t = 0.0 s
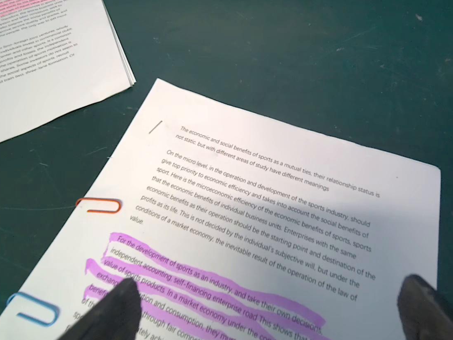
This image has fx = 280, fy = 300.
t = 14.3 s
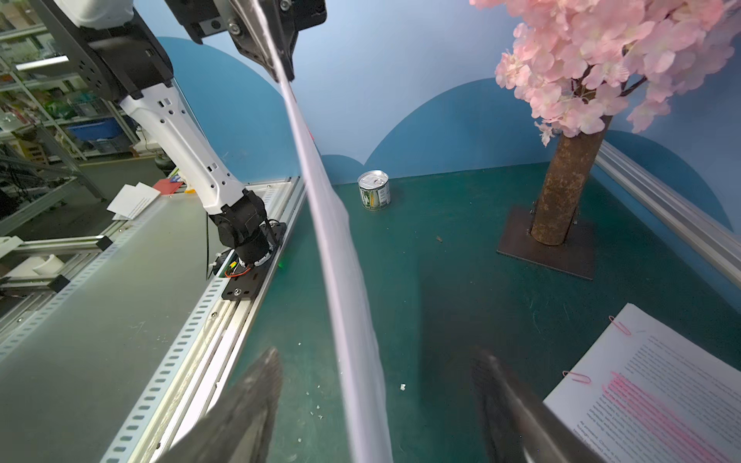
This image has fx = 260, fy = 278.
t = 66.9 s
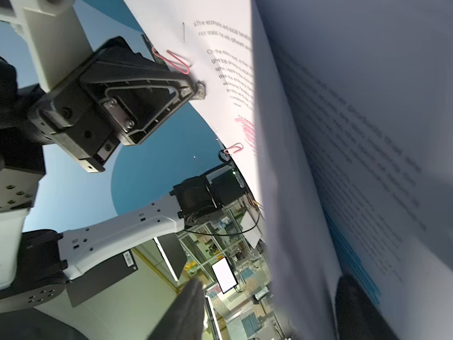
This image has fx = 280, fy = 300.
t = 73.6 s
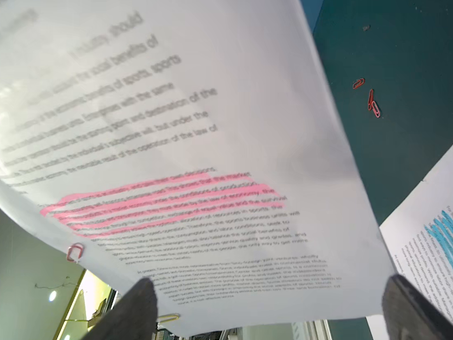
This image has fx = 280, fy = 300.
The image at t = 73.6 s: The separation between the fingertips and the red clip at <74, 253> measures 0.160 m.
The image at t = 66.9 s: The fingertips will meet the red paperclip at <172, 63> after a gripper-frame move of 0.073 m to the left, 0.040 m up and 0.154 m forward.
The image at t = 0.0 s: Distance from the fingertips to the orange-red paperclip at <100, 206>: 0.136 m.
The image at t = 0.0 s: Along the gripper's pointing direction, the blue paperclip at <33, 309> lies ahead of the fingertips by 0.032 m.
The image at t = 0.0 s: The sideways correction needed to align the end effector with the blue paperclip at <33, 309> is 0.126 m to the left.
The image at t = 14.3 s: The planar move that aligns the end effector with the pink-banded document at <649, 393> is 0.332 m to the right and 0.229 m down.
